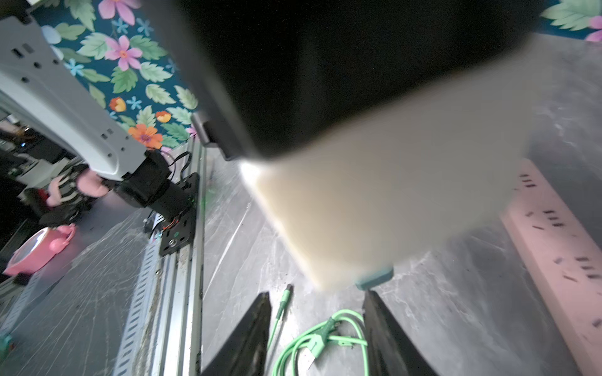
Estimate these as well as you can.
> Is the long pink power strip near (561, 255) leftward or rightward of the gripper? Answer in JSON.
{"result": "right"}
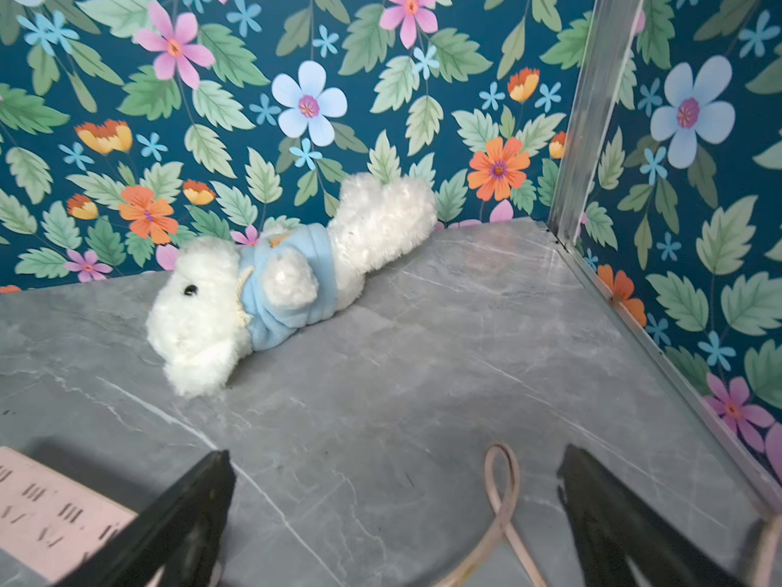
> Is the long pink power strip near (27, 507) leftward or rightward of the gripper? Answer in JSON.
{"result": "left"}
